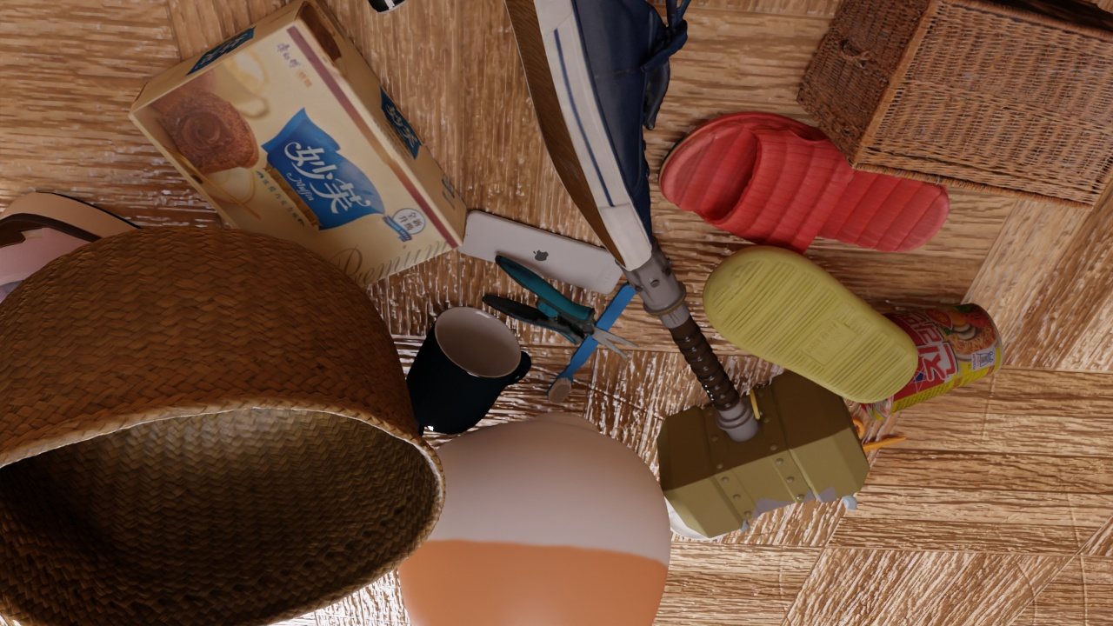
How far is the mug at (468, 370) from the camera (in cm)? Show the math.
Opposite edges: (515, 337), (419, 434)
Actual size across the line of sight ≈ 12.8 cm
Size in pixels = sqrt((515 - 419)^2 + (434 - 337)^2) = 136 px
Focal length ≈ 800 px
Depth = focal length * actual size / size in pixels = 800 * 12.8 / 136 = 75.3 cm
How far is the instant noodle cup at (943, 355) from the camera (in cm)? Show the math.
Opposite edges: (861, 404), (1002, 345)
Actual size across the line of sight ≈ 14.0 cm
Size in pixels = sqrt((1002 - 861)^2 + (404 - 345)^2) = 153 px
Depth = focal length * actual size / size in pixels = 800 * 14.0 / 153 = 73.2 cm
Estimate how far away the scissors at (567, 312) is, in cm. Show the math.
Opposite edges: (495, 296), (624, 356)
Actual size across the line of sight ≈ 12.5 cm
Size in pixels = sqrt((624 - 495)^2 + (356 - 296)^2) = 142 px
Depth = focal length * actual size / size in pixels = 800 * 12.5 / 142 = 70.4 cm
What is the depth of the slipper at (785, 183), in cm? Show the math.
Opposite edges: (679, 142), (927, 241)
Actual size across the line of sight ≈ 21.2 cm
Size in pixels = sqrt((927 - 679)^2 + (241 - 142)^2) = 267 px
Depth = focal length * actual size / size in pixels = 800 * 21.2 / 267 = 63.5 cm
